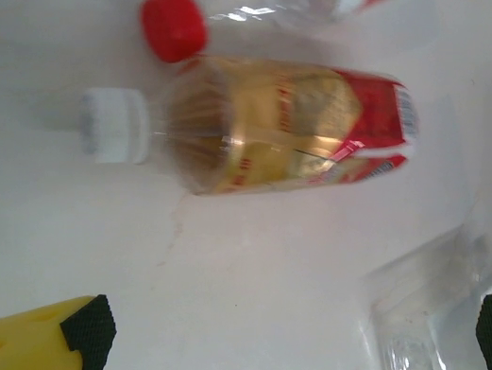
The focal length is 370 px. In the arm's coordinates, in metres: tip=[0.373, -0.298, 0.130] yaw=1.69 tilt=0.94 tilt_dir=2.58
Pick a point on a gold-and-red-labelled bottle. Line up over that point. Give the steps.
Gold-and-red-labelled bottle: pixel (286, 138)
Spot straight below the gripper: (141, 291)
Gap right in the picture ≈ 0.040 m
Gap up in the picture ≈ 0.068 m
Picture right, in the arm's axes = (cos(yaw), sin(yaw)) = (cos(1.69), sin(1.69)) = (-0.119, 0.993)
Picture up, in the arm's axes = (-sin(yaw), cos(yaw)) = (-0.993, -0.119)
Move = gap right × picture right + gap up × picture up = 0.040 × (-0.119, 0.993) + 0.068 × (-0.993, -0.119) = (-0.072, 0.032) m
Target = tip + move = (0.373, -0.298) + (-0.072, 0.032) = (0.301, -0.266) m
Length of the move = √((-0.072)² + 0.032²) = 0.079 m
Already lined up (within 0.02 m)? 0.079 ≥ 0.02, so no
